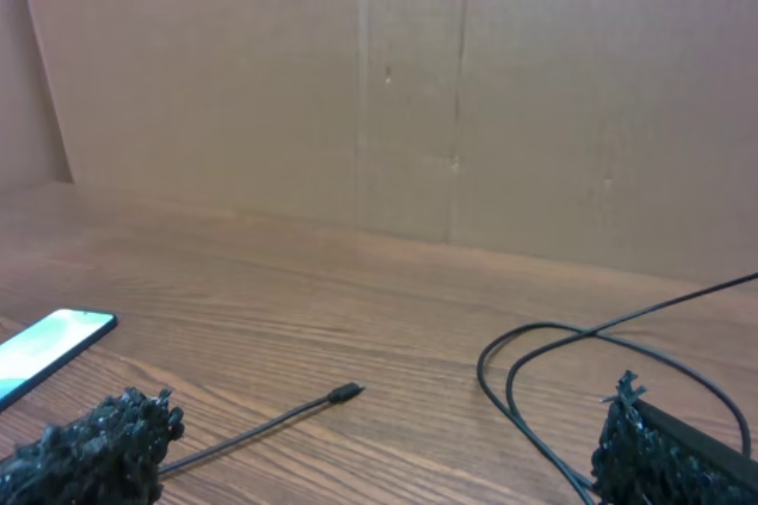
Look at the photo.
How far apart are the jaw tips and the phone at 6,372?
1) 80.7 cm
2) 44.1 cm
2) 44.1 cm
